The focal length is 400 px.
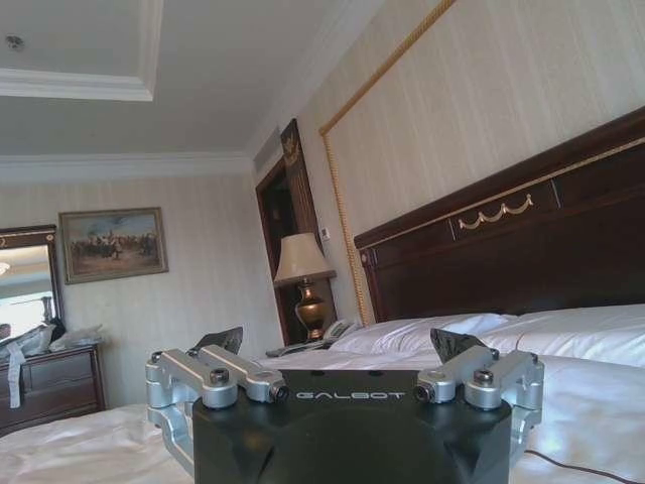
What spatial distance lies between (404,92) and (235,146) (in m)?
2.390

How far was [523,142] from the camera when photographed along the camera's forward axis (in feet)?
4.673

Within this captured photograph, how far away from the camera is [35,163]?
3.329m

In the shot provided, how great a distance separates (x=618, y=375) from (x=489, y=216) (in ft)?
3.421

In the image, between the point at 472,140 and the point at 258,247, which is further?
the point at 258,247

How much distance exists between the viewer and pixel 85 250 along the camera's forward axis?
3.349 metres

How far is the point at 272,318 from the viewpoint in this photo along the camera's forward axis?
3925 millimetres

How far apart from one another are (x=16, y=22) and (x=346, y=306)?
8.226 feet

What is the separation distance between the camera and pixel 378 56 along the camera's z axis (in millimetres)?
2105

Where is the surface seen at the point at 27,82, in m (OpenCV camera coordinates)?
(-1.854, -1.043, 2.505)

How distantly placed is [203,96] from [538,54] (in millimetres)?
2346

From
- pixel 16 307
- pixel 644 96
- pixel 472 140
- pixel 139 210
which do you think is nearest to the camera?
pixel 644 96

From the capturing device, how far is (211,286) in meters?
3.742

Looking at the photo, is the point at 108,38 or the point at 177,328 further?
the point at 177,328

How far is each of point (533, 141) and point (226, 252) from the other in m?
3.015

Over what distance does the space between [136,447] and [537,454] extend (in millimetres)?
919

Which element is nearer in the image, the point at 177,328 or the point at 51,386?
the point at 51,386

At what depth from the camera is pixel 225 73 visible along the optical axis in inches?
107.93

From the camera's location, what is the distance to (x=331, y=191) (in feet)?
8.985

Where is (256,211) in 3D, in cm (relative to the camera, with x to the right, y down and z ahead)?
(-63.0, -34.8, 409.9)

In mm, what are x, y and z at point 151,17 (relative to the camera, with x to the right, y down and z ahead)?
(-922, -1267, 2178)

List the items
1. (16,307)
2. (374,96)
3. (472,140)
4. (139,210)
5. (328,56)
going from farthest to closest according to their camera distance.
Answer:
(139,210) → (16,307) → (328,56) → (374,96) → (472,140)

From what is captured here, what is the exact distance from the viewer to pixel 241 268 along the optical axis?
3.899m
